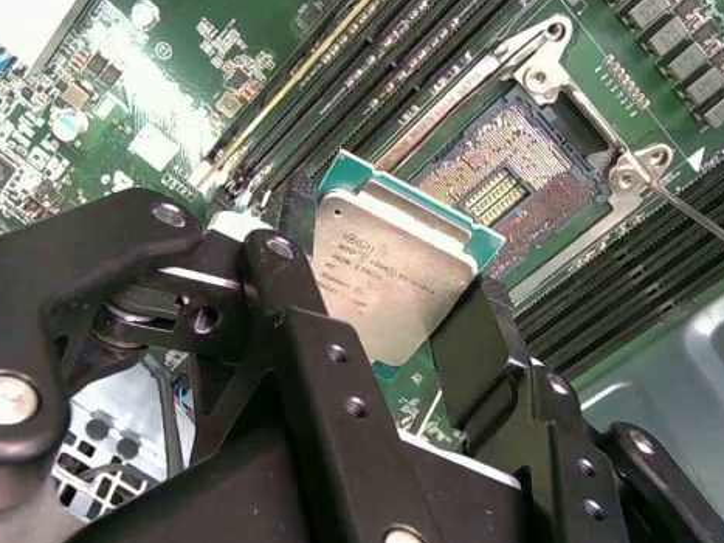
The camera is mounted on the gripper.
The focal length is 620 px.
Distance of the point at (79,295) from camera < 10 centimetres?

yes

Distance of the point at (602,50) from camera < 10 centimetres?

no

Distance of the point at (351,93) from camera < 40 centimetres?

yes

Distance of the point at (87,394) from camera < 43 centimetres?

yes

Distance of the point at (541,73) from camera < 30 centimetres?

yes

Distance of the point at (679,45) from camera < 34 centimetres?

yes

